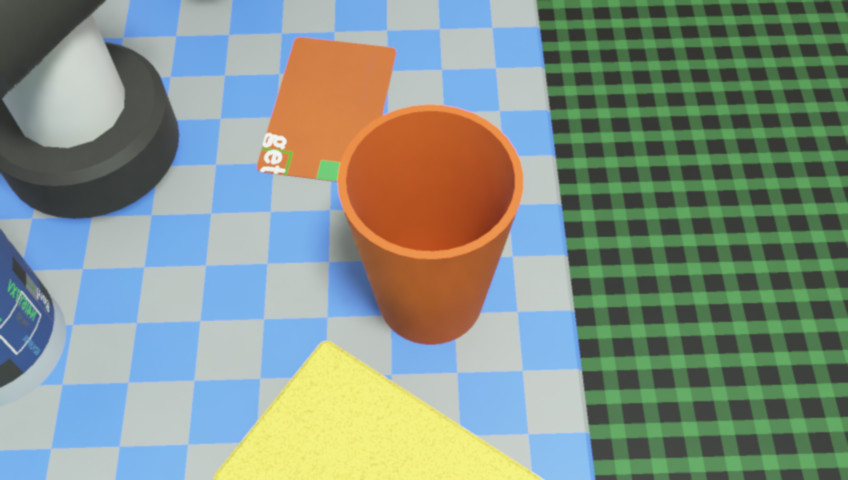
farther one between the cup at [430, 206] and the card at [324, 105]: card
depth of point [408, 265] (centimeters): 32.6
point [393, 275] distance to camera (centimeters): 34.0
